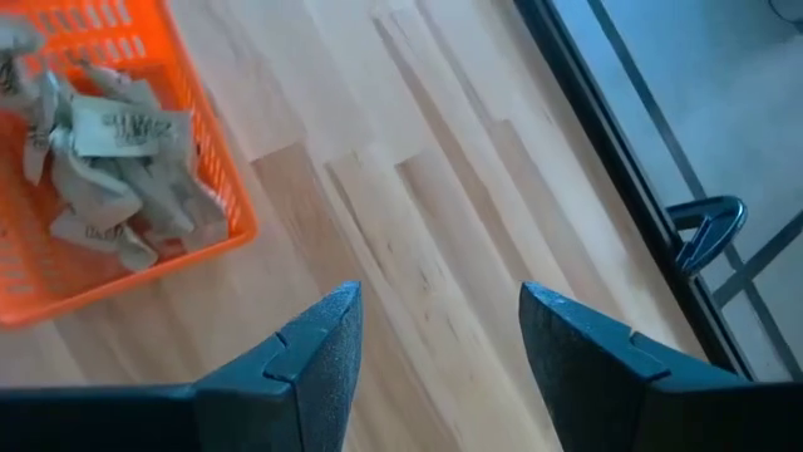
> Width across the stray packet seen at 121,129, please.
Approximately 3.0 cm.
